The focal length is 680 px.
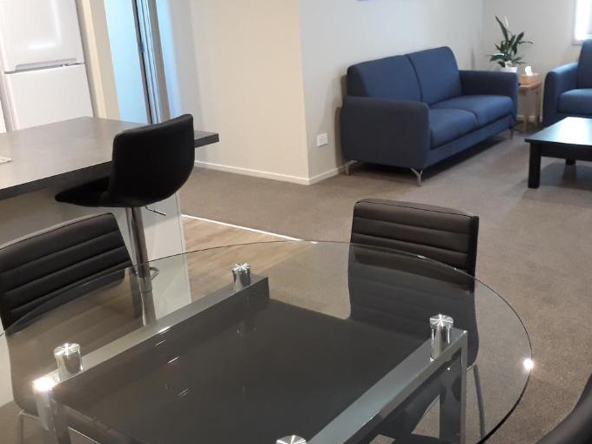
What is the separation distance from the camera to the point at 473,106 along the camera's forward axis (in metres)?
5.72

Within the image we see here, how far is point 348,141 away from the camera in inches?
212

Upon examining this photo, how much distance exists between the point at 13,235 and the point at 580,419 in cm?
222

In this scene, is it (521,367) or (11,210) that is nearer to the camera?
(521,367)

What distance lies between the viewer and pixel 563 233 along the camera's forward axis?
4018 millimetres

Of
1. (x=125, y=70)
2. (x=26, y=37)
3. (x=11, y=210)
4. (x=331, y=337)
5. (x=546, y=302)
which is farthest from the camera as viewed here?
(x=125, y=70)

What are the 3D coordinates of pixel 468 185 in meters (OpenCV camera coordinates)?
(1.31, -0.28, 5.05)

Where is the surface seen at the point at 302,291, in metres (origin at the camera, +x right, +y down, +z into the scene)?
(0.02, 0.21, 2.10)

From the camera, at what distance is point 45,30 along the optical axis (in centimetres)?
439

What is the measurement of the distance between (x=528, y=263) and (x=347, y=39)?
257cm

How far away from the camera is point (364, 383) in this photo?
5.12ft

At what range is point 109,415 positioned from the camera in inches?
60.6

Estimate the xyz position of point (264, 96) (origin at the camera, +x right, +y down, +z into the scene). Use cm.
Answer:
(-24, -99, 537)

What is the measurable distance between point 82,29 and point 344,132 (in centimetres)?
203

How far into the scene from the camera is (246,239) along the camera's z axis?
4222 millimetres

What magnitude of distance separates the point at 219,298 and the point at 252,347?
31 centimetres

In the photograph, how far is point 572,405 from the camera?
2389 millimetres

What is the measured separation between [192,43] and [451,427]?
4843 millimetres

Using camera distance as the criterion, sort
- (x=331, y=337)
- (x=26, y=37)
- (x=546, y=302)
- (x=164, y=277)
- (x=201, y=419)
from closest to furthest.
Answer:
(x=201, y=419) < (x=331, y=337) < (x=164, y=277) < (x=546, y=302) < (x=26, y=37)

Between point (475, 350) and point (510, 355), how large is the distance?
0.09 meters

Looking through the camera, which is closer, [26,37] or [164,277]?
[164,277]

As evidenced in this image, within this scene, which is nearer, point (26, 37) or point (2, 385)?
point (2, 385)

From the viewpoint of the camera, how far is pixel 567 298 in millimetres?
3236
